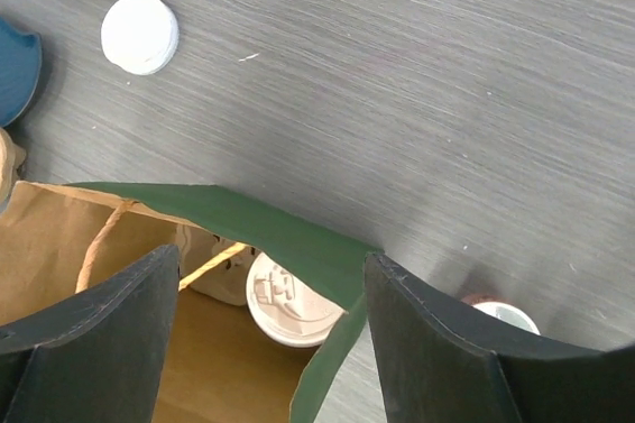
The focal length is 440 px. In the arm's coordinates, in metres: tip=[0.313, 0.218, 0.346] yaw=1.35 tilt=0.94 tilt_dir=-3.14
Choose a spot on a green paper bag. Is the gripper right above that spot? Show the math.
Green paper bag: pixel (242, 395)
Where the gripper would land: (365, 236)
Gap right in the picture ~ -0.071 m
Gap up in the picture ~ -0.112 m
Picture right, in the arm's axes = (cos(yaw), sin(yaw)) = (cos(1.35), sin(1.35)) = (0.219, 0.976)
Picture up, in the arm's axes = (-sin(yaw), cos(yaw)) = (-0.976, 0.219)
Move = gap right * picture right + gap up * picture up = -0.071 * (0.219, 0.976) + (-0.112) * (-0.976, 0.219) = (0.094, -0.094) m
Target = tip + move = (0.313, 0.218) + (0.094, -0.094) = (0.407, 0.124) m
Distance to move = sqrt(0.094**2 + (-0.094)**2) = 0.133 m
Lined up (within 0.02 m)? 0.133 >= 0.02, so no
